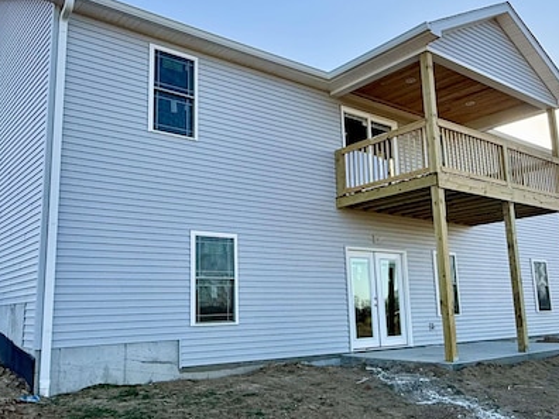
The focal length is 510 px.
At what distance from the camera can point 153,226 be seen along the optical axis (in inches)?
295

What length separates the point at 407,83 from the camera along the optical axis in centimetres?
1030

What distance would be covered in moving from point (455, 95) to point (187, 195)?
654cm

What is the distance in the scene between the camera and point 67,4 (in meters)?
6.88

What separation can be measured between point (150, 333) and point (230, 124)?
3.64m

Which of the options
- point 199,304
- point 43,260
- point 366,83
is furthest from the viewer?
point 366,83

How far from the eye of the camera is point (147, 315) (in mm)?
7200

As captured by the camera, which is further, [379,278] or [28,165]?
[379,278]

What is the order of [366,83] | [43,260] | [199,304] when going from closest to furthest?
[43,260] < [199,304] < [366,83]

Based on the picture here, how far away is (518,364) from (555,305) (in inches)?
260

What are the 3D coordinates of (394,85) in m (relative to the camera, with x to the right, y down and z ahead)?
(2.34, -2.53, 10.36)

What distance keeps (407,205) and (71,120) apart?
620cm

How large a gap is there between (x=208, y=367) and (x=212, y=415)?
2230 mm

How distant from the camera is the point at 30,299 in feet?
22.3

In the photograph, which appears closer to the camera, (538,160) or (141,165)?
(141,165)

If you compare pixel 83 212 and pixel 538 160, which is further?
pixel 538 160

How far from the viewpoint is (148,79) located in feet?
25.7

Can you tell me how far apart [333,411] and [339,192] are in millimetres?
4741

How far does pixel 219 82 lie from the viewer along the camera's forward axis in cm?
859

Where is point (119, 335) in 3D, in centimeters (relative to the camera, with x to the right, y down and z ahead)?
(-217, 170, 690)

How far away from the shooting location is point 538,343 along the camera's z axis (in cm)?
1163

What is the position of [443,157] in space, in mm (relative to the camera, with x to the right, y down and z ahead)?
(2823, -900, 8762)

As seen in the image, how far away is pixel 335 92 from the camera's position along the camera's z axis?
1005cm
